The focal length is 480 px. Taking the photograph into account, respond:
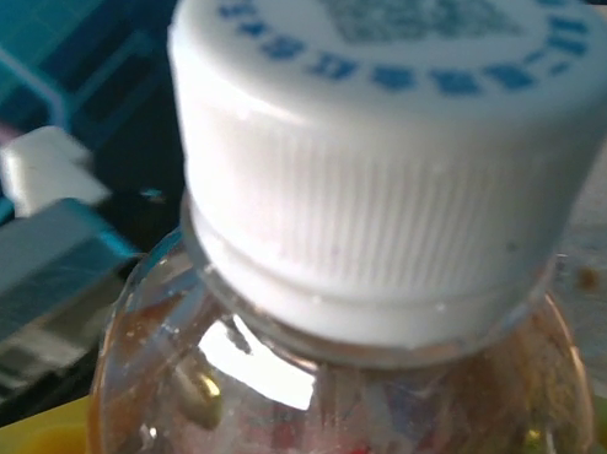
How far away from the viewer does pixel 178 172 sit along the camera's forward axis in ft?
2.609

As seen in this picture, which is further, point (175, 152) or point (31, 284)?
point (175, 152)

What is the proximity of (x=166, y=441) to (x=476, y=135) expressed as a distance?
5.6cm

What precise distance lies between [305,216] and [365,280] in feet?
0.036

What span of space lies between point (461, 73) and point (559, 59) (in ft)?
0.041

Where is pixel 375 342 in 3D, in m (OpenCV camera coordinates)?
(0.009, 0.015, 0.063)

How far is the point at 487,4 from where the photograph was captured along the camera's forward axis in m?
0.060

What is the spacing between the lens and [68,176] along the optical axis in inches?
4.91

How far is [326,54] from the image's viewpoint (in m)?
0.052

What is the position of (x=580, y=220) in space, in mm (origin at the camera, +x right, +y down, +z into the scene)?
(254, -6, 424)

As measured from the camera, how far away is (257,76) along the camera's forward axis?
49 mm

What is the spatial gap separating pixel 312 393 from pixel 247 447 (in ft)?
0.036

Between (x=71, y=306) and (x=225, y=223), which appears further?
(x=71, y=306)

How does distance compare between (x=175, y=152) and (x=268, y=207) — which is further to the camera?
(x=175, y=152)

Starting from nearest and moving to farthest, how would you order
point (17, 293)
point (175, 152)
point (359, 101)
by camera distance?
point (359, 101) < point (17, 293) < point (175, 152)

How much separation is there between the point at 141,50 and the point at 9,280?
2.226 feet

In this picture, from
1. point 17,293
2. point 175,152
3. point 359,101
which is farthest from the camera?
point 175,152

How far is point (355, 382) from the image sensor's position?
0.206 ft

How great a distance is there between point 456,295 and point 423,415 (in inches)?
0.68

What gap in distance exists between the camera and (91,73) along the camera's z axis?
0.676m

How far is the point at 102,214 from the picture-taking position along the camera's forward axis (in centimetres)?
11.7

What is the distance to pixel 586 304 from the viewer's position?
0.382 m

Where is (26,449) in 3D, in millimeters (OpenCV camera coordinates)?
(-39, 31, 70)
